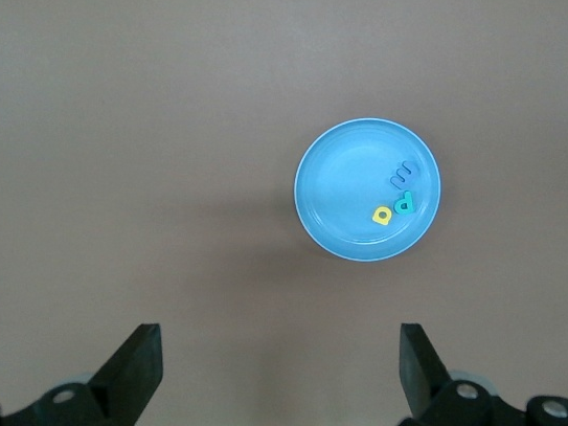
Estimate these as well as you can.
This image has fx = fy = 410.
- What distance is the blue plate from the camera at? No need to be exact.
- Its depth is about 56 cm.
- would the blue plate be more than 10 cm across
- Yes
